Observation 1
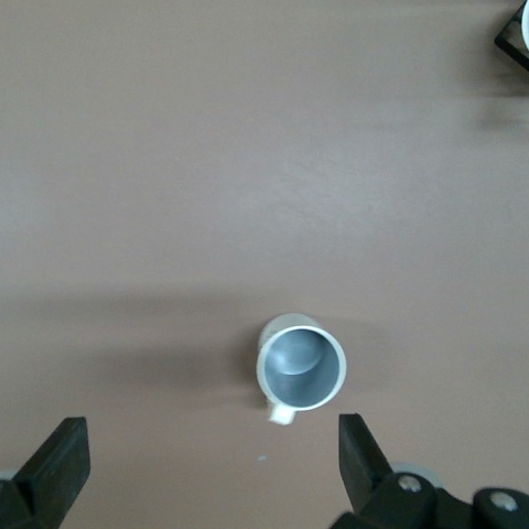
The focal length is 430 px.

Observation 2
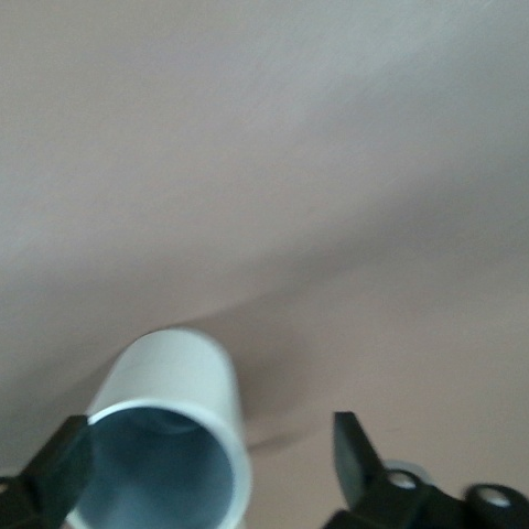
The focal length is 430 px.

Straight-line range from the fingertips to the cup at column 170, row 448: 4.1 inches.
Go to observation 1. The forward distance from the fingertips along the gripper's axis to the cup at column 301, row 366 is 12.8 inches.
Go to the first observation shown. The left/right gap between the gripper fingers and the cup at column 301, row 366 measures 3.2 inches right.
